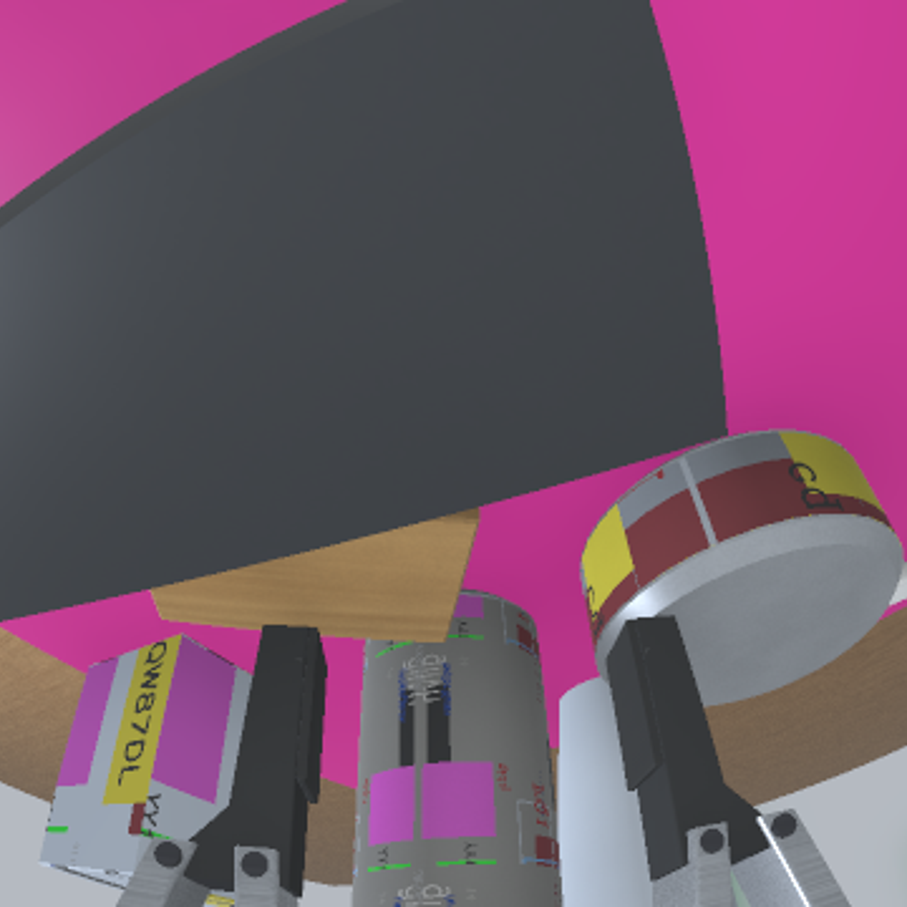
### In 3D, how far are the fingertips from the can seen at (457, 767)? Reply in plain English.
The distance separating the can seen at (457, 767) from the fingertips is 3 centimetres.

### In 3D, how far are the fingertips from the box seen at (147, 759)? Reply in plain English.
The distance separating the box seen at (147, 759) from the fingertips is 11 centimetres.

### In 3D, how far are the fingertips from the cup seen at (598, 807)? Reply in plain English.
The distance separating the cup seen at (598, 807) from the fingertips is 11 centimetres.

### In 3D, how far are the fingertips from the can seen at (747, 560)? Reply in plain English.
The distance separating the can seen at (747, 560) from the fingertips is 6 centimetres.

### In 3D, how far are the fingertips from the block seen at (285, 316)? Reply in plain English.
The distance separating the block seen at (285, 316) from the fingertips is 9 centimetres.

### In 3D, how far are the fingertips from the spot at pixel (729, 512)? Reply in plain English.
The distance separating the spot at pixel (729, 512) from the fingertips is 6 centimetres.

### How far apart are the fingertips and the spot at pixel (41, 122)? Reply in plain English.
The spot at pixel (41, 122) sits 13 centimetres from the gripper's fingertips.

